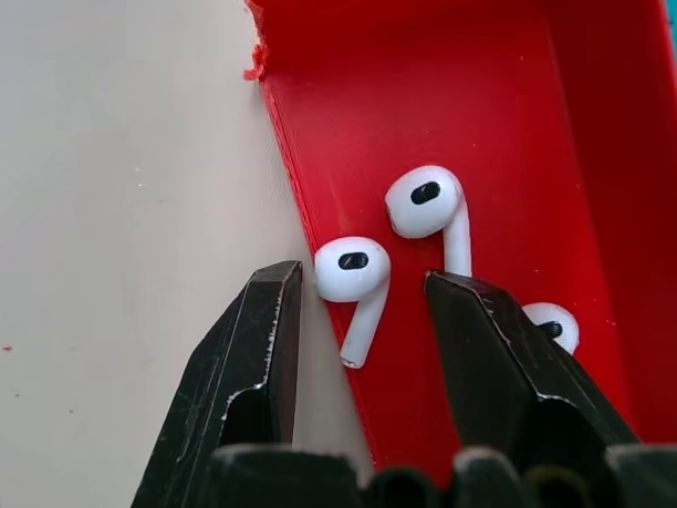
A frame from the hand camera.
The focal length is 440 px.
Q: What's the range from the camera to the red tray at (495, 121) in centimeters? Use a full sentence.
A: Seen from the camera, the red tray at (495, 121) lies at a depth of 10.8 centimetres.
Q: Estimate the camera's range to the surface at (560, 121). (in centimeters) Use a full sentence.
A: The depth at the surface at (560, 121) is 10.9 centimetres.
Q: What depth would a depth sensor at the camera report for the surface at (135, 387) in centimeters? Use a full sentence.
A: Looking through the camera, the surface at (135, 387) is about 10.5 centimetres away.
